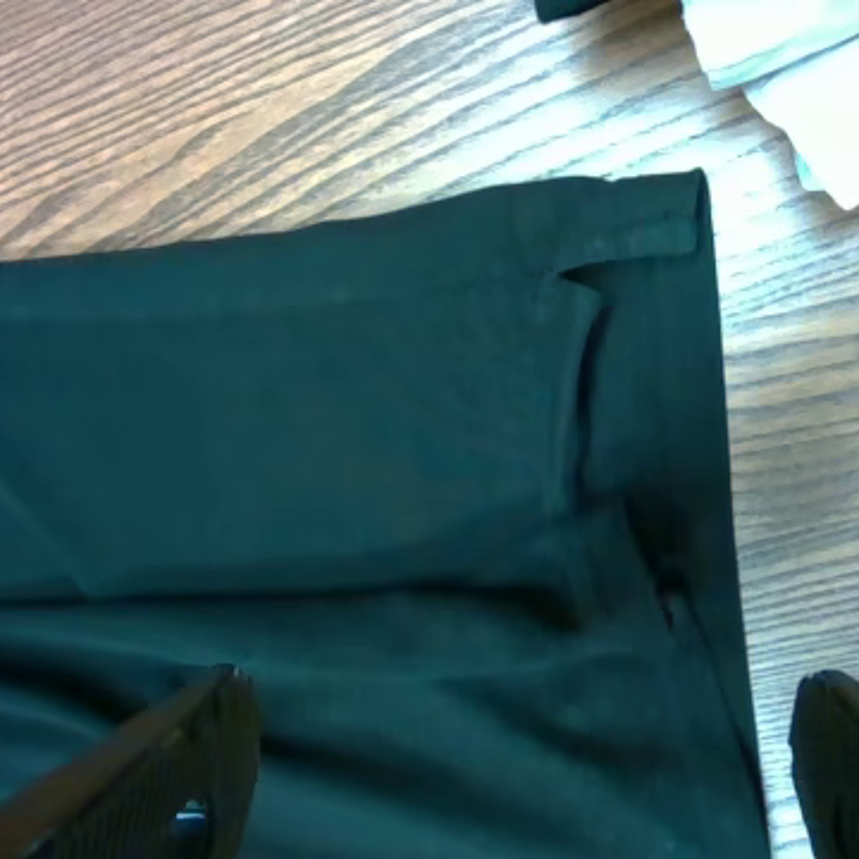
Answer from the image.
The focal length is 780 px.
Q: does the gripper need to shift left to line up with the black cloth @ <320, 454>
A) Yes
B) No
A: A
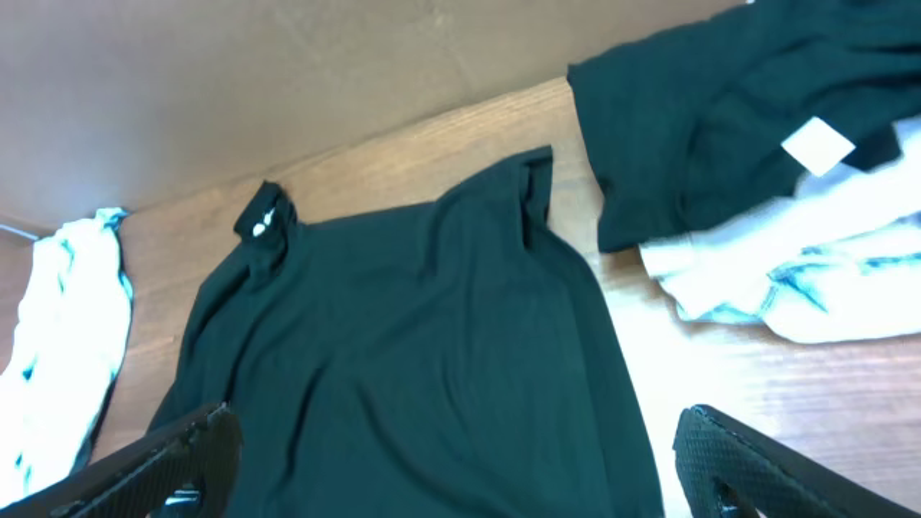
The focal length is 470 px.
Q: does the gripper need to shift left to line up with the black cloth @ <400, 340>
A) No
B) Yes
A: B
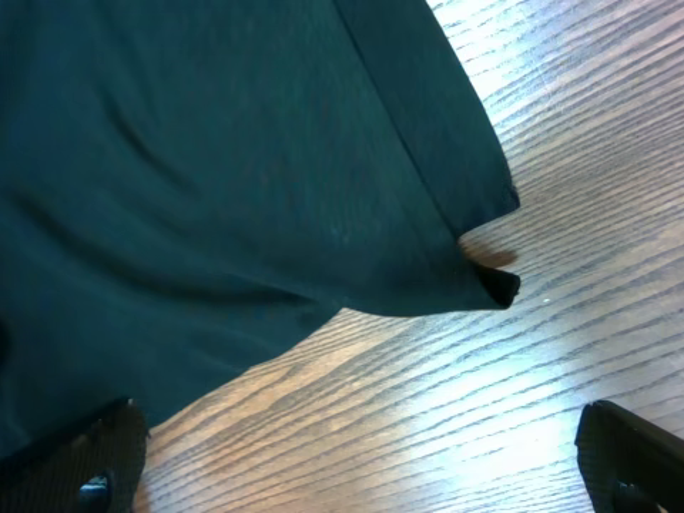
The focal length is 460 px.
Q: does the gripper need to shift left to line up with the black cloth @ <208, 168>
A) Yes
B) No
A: A
